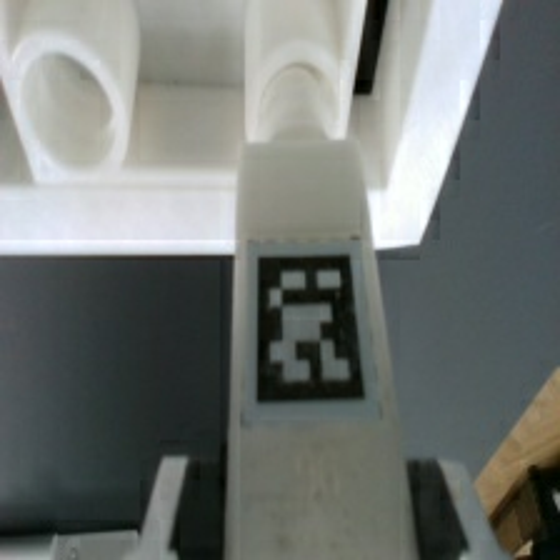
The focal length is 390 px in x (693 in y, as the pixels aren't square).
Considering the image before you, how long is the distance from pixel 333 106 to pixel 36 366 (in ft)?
0.655

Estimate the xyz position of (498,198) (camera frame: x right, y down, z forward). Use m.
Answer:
(0.104, -0.021, 0.193)

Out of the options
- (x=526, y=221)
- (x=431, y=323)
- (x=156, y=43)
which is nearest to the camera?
(x=156, y=43)

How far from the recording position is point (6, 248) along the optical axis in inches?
5.54

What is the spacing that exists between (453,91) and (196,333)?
15.5 cm

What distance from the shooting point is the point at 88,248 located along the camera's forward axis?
14.4 cm

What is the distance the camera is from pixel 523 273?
22.2cm

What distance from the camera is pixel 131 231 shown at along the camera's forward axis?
14.1cm

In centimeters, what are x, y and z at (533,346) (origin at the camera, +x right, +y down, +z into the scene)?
(16.5, 2.6, 26.2)

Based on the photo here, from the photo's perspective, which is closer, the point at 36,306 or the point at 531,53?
the point at 531,53

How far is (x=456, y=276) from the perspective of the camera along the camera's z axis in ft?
0.719

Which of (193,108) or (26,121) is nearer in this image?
(26,121)

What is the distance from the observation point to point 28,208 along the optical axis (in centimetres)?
13.4

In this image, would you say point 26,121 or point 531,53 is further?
point 531,53

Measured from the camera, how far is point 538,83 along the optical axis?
162 mm

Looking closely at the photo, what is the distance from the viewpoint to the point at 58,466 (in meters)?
0.290

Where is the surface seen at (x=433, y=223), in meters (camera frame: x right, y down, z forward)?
(0.075, -0.015, 0.197)

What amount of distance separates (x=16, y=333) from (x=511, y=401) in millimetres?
327

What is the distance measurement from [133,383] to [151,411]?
22mm

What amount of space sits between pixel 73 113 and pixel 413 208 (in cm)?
12.1

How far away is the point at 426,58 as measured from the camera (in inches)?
4.63

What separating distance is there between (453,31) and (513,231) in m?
0.118

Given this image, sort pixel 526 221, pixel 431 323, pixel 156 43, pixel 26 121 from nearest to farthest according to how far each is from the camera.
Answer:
pixel 26 121 → pixel 156 43 → pixel 526 221 → pixel 431 323
